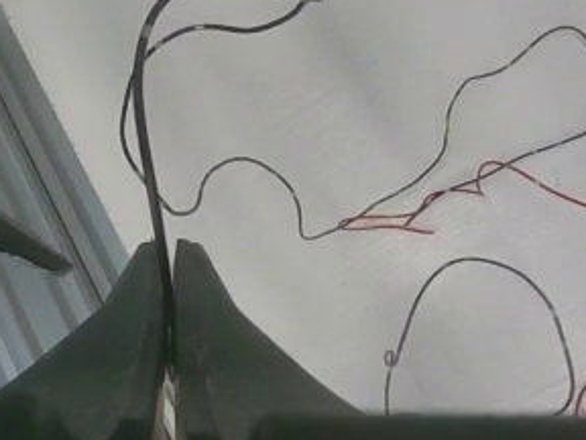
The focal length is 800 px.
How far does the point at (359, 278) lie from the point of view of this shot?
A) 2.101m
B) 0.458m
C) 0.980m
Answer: B
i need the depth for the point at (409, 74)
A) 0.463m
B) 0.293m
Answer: A
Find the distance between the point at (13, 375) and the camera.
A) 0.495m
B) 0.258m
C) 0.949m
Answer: A
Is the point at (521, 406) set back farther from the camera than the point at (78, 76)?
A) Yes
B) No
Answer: B
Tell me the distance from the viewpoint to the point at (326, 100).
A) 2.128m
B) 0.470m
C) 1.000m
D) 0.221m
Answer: B
